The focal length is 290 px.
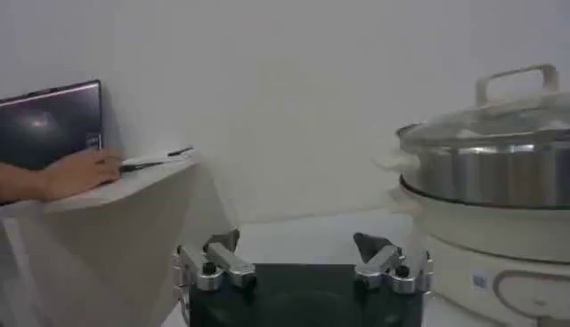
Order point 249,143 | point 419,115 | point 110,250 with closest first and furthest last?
point 419,115 → point 249,143 → point 110,250

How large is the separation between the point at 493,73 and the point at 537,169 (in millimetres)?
486

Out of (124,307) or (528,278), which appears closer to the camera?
(528,278)

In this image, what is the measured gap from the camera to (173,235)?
0.858m

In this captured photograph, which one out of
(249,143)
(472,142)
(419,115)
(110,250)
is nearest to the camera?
(472,142)

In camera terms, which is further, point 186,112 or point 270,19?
point 186,112

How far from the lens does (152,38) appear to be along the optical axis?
766mm

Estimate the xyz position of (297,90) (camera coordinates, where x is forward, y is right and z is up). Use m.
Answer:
(0.731, 0.037, 0.184)

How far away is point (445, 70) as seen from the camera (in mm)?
655

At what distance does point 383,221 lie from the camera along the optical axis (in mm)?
663

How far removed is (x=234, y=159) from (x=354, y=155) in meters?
0.316

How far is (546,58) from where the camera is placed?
23.96 inches

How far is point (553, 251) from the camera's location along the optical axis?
27.7cm

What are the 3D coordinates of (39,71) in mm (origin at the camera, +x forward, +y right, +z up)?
(835, -697, 265)

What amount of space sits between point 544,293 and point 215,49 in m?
0.755

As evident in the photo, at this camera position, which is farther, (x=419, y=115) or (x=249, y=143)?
(x=249, y=143)

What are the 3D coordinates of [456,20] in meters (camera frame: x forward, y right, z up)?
(0.628, 0.374, 0.309)

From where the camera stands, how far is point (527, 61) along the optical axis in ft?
2.023

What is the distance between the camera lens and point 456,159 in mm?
308

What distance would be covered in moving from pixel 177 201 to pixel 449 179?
0.717 meters

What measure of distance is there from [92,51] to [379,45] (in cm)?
75.7

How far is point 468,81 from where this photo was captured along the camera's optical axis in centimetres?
64.9

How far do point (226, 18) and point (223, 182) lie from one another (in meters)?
0.426
